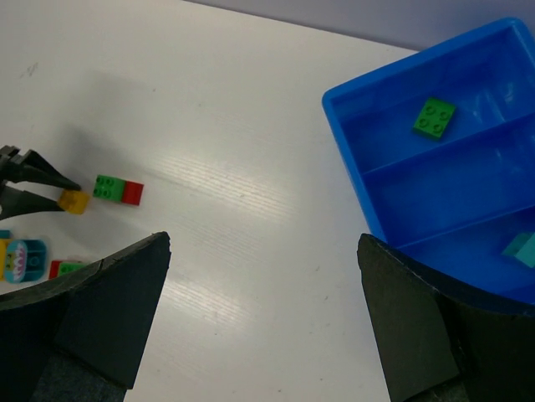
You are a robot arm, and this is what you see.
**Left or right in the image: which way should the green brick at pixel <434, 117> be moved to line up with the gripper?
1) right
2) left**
2) left

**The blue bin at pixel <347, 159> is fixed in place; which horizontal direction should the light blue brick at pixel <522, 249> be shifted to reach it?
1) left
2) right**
1) left

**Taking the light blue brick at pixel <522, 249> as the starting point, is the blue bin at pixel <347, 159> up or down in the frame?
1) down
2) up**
2) up

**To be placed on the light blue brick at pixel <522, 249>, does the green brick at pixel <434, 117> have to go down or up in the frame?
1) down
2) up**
1) down

